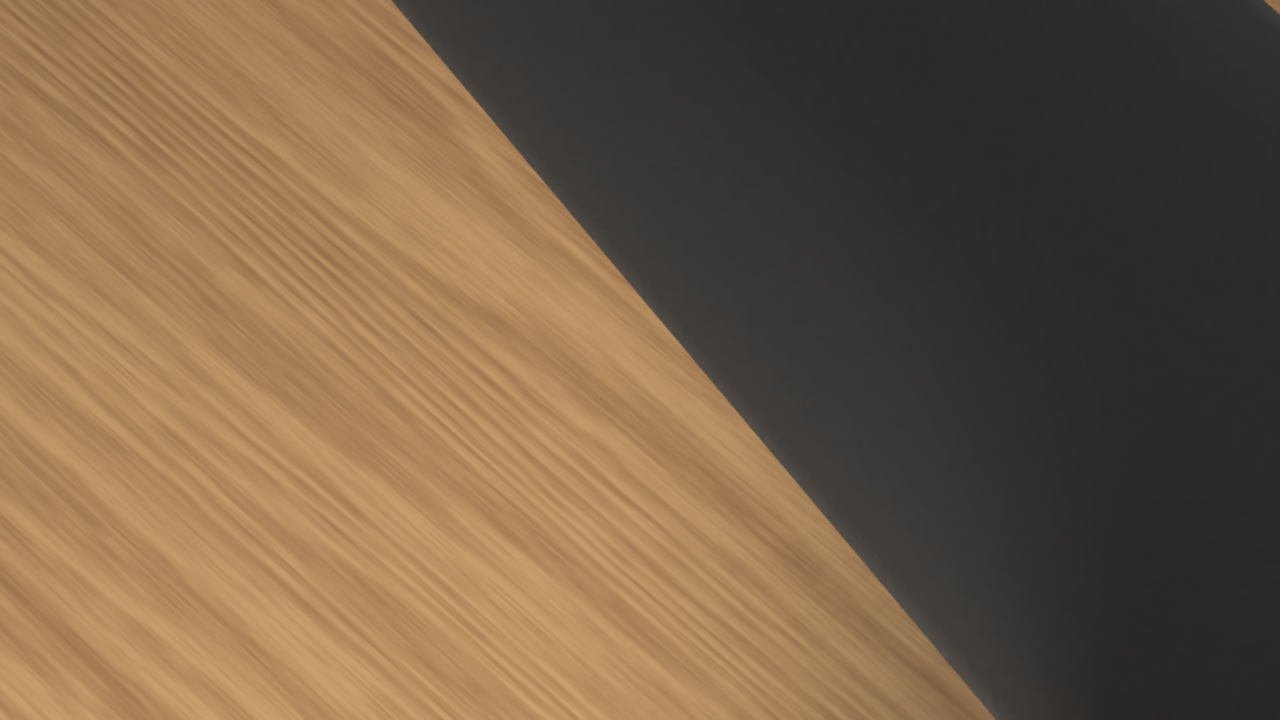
Check whether the distance from the camera to point <176, 153> exceeds 39 centimetres.
yep

Which one's nearer, point <322, 641> or point <945, 23>?
point <945, 23>

Looking at this photo, what's the depth of point <167, 413>?
84.0 centimetres

Point <841, 422> is how far from the camera?
30.0 centimetres

Camera-to-point <783, 428> range?
31.1 centimetres

How far does the camera sit from point <1267, 122>?
28.9 centimetres

What's the 3D distance point <176, 153> to point <1267, 122>?
61.8 centimetres

Could you tell me how far apart point <783, 428> and point <322, 641> really are?
51.0 centimetres

